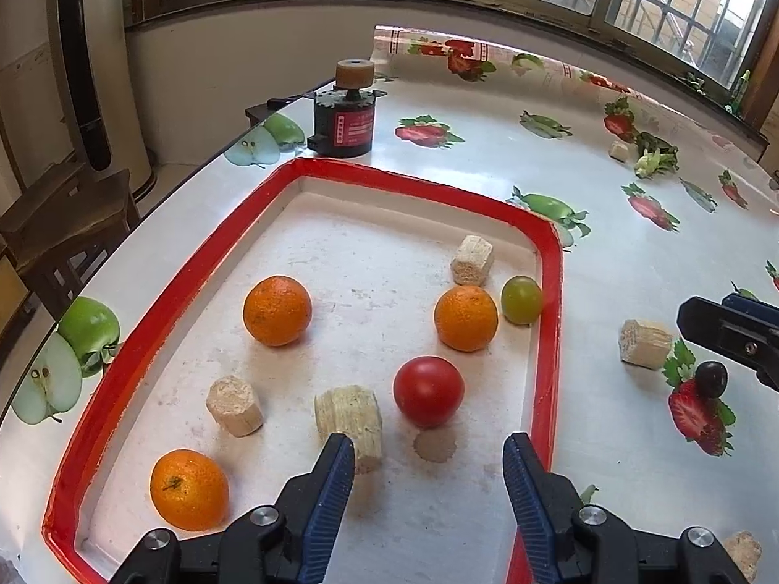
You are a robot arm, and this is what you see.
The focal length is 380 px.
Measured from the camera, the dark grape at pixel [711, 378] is 21 centimeters away.
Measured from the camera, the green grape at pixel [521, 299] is 21 centimeters away.
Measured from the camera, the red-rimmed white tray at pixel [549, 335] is 20 centimeters away.
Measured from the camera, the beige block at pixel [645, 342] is 21 centimeters away.
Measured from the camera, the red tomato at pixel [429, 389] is 16 centimeters away.
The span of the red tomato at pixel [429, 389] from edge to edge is 3 centimeters.
